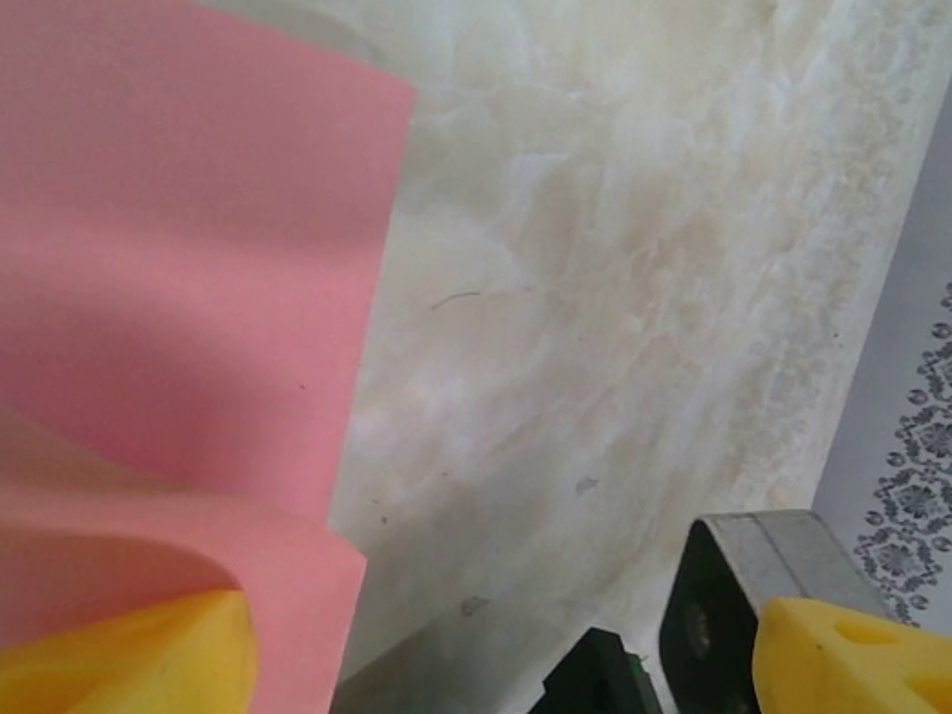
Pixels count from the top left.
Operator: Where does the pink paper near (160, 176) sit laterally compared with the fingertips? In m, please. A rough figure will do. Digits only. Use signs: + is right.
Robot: -0.04
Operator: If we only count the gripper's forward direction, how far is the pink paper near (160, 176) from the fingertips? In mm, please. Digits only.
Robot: 16
